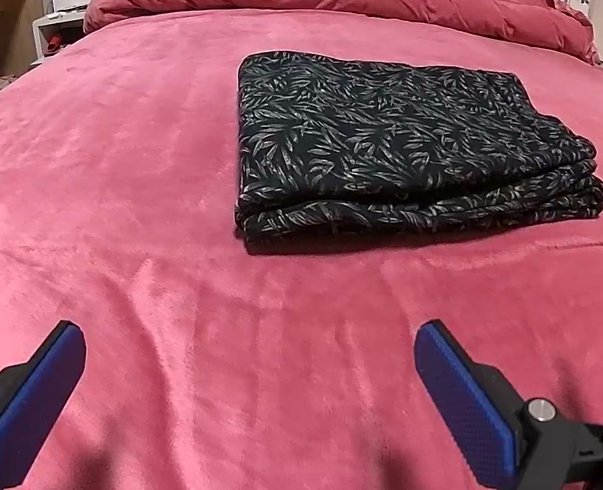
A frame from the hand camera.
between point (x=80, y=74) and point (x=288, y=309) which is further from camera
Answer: point (x=80, y=74)
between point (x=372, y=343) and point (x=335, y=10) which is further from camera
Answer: point (x=335, y=10)
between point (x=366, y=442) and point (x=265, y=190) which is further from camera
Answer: point (x=265, y=190)
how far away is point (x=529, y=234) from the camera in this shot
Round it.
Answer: roughly 27 centimeters
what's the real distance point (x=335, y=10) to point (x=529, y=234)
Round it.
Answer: roughly 110 centimeters
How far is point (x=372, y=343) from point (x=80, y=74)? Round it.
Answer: roughly 58 centimeters
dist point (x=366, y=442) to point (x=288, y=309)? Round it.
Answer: roughly 8 centimeters
